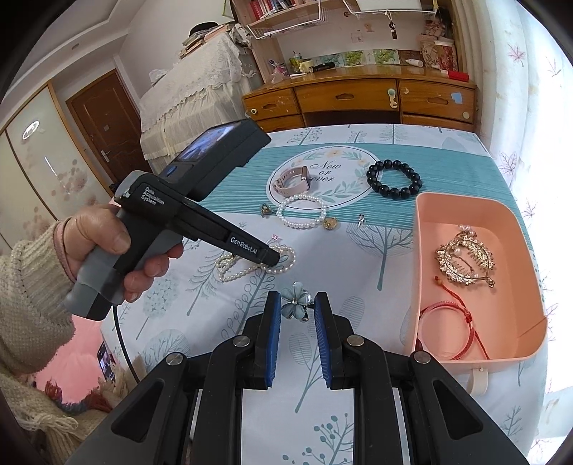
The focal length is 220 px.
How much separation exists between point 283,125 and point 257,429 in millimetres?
1262

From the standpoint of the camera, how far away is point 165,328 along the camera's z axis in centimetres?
24.8

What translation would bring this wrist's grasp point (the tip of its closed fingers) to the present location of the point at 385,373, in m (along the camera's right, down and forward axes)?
(0.029, 0.007, -0.069)

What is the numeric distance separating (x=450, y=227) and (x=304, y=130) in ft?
1.50

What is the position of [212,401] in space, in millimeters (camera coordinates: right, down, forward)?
(-25, 46, 50)

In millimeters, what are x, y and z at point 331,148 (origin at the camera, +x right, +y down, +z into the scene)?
(74, -203, 418)

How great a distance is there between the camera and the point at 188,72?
42.31 inches

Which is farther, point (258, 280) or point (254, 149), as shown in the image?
point (258, 280)

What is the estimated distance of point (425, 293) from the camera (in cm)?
18.1

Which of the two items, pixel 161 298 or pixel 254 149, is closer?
pixel 254 149

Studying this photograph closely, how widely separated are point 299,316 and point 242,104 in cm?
142.4

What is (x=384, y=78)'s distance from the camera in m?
0.65

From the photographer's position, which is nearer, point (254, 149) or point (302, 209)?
point (254, 149)

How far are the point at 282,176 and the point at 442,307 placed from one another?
31.2 cm

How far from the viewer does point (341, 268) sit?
0.23 meters

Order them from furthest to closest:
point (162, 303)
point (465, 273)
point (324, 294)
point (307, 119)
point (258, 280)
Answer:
point (307, 119)
point (162, 303)
point (258, 280)
point (465, 273)
point (324, 294)

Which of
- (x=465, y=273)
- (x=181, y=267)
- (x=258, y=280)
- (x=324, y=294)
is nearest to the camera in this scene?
(x=324, y=294)

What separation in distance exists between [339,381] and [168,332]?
26.4 cm

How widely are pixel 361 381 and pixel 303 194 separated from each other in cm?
30.7

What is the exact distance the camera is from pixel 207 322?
0.778 feet

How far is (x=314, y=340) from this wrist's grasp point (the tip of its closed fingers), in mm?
83

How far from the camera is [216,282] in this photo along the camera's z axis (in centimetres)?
27.4

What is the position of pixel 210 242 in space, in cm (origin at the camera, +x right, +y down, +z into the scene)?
(-5.8, -0.3, 14.2)

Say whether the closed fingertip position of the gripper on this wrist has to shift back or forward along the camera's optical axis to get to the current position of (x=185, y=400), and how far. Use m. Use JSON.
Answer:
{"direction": "back", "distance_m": 0.074}

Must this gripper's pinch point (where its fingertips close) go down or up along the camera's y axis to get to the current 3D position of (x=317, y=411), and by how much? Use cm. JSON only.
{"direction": "down", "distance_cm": 10.4}

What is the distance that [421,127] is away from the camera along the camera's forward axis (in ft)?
1.30

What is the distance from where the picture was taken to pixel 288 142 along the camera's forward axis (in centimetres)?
49.8
